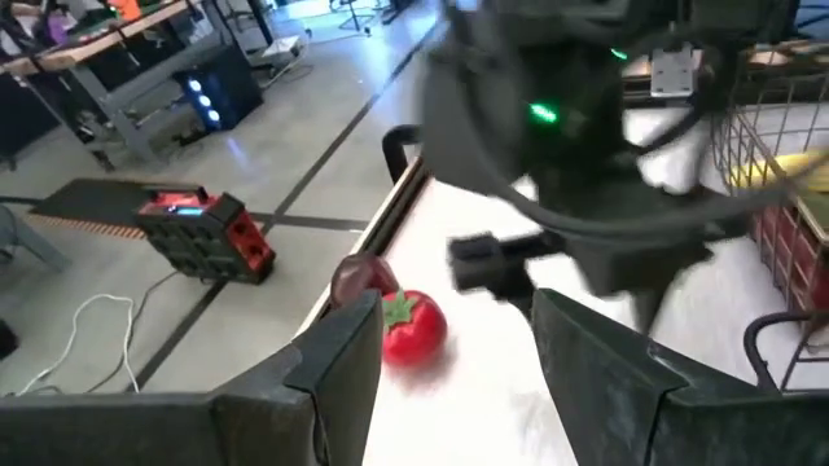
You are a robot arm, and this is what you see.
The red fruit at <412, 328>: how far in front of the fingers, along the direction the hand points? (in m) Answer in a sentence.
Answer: The approach depth from the fingertips to the red fruit at <412, 328> is about 0.200 metres.
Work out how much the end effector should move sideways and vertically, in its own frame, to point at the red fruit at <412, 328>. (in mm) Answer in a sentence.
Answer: The sideways and vertical offset from the gripper's axis to the red fruit at <412, 328> is 16 millimetres left and 131 millimetres down.
